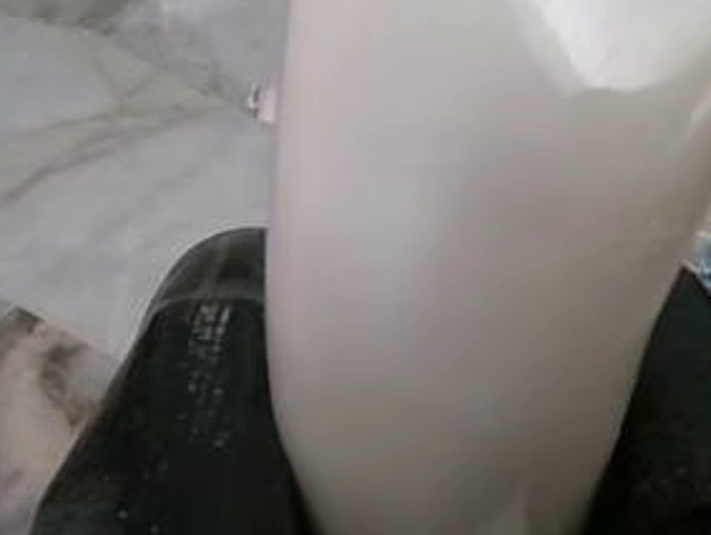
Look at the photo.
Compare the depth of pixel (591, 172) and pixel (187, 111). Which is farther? Pixel (187, 111).
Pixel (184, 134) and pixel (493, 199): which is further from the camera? Pixel (184, 134).
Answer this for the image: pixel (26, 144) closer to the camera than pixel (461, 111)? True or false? False.
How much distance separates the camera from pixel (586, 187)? 8.3 centimeters.
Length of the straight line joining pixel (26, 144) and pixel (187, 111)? 19.6 centimeters.
